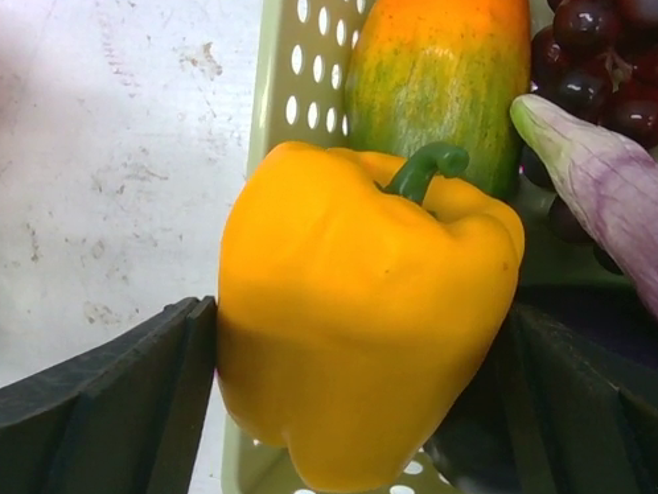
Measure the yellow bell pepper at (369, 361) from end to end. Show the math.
Actual size ≈ 8.4 cm
Opposite edges: (368, 489), (371, 152)
Size in the image = sqrt((371 - 368)^2 + (489 - 152)^2) = 337 px
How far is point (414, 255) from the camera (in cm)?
11.7
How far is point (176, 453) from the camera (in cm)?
11.7
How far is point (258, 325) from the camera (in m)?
0.132
